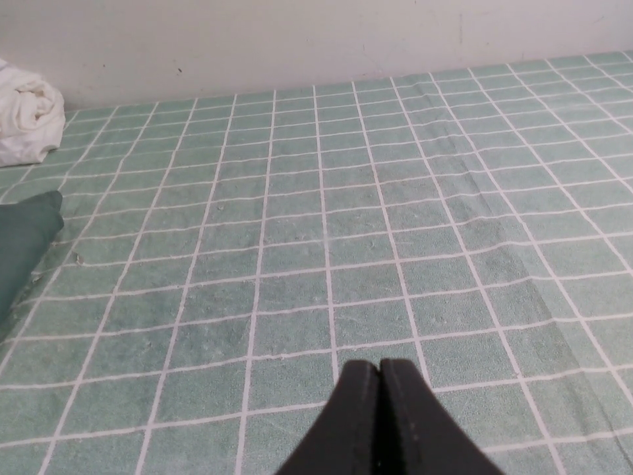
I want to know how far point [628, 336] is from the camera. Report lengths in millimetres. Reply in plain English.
Point [628, 336] appears at a camera distance of 325mm.
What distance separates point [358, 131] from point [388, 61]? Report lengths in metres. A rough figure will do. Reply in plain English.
Point [358, 131] and point [388, 61] are 0.17m apart.
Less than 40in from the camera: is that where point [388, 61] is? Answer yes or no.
Yes
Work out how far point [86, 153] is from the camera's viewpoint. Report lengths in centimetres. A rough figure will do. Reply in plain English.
From the lens, point [86, 153] is about 64cm away.
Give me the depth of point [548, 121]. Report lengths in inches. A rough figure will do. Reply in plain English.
From the lens, point [548, 121] is about 23in away.
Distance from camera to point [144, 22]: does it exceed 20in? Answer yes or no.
Yes
